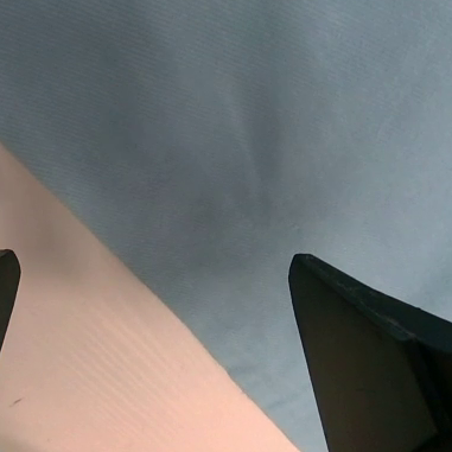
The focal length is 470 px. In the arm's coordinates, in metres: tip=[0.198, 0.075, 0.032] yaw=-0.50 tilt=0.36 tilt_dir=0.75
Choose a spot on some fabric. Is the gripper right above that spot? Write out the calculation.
Fabric: pixel (242, 93)
Where the gripper would land: (148, 222)
Offset right in the picture ≈ 0.031 m
Offset up in the picture ≈ 0.047 m
Picture right, in the arm's axes = (cos(yaw), sin(yaw)) = (cos(-0.50), sin(-0.50)) = (0.878, -0.479)
Picture up, in the arm's axes = (-sin(yaw), cos(yaw)) = (0.479, 0.878)
Move = offset right * picture right + offset up * picture up = 0.031 * (0.878, -0.479) + 0.047 * (0.479, 0.878) = (0.050, 0.026) m
Goal = tip + move = (0.198, 0.075) + (0.050, 0.026) = (0.248, 0.101) m
Distance to move = sqrt(0.050^2 + 0.026^2) = 0.056 m
Lined up (within 0.02 m)? 0.056 >= 0.02, so no
